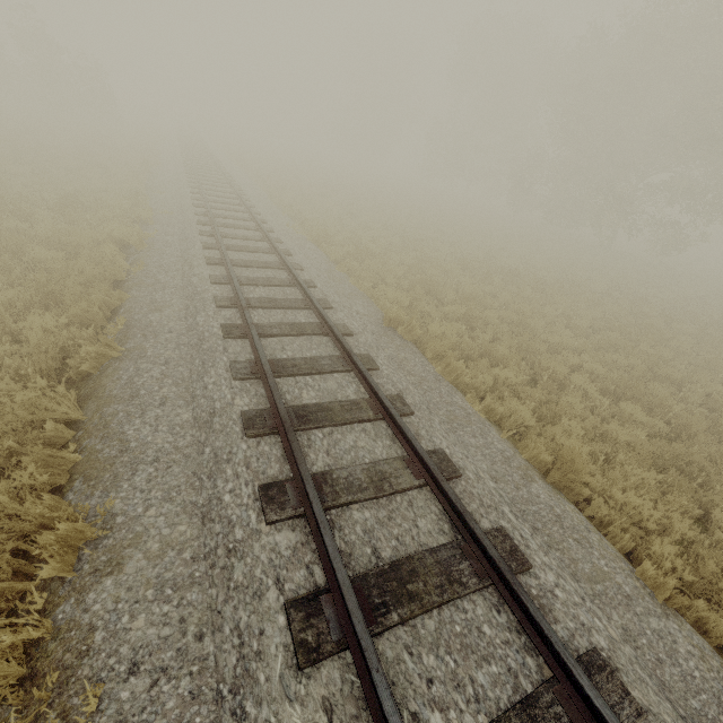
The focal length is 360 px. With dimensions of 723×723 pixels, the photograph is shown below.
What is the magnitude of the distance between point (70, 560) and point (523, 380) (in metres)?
7.90

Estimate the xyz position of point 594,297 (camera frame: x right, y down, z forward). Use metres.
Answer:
(9.41, -2.58, 14.59)

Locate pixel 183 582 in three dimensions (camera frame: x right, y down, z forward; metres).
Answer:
(-1.56, 1.93, 3.16)

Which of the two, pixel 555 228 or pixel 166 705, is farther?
pixel 555 228

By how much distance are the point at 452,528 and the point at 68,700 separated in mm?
3421

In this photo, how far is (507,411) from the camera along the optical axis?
6895 mm

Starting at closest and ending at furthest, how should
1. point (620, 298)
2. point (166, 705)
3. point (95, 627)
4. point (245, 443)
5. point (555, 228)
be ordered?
point (166, 705) < point (95, 627) < point (245, 443) < point (620, 298) < point (555, 228)

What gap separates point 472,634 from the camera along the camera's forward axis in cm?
315

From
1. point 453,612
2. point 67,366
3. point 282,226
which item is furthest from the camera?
point 282,226

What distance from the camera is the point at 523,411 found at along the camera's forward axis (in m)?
6.87

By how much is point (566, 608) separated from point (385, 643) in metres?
1.88

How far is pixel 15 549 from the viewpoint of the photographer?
356 cm

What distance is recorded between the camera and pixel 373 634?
294cm

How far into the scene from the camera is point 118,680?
101 inches

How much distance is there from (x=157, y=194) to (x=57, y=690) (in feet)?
53.5

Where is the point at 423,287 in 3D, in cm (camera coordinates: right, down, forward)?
(199, -239, 1170)

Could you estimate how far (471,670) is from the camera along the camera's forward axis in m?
2.92

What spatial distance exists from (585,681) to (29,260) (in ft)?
37.5

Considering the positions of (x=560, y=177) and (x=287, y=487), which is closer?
(x=287, y=487)

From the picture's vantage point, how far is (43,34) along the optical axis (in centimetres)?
2923

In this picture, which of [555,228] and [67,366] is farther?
[555,228]
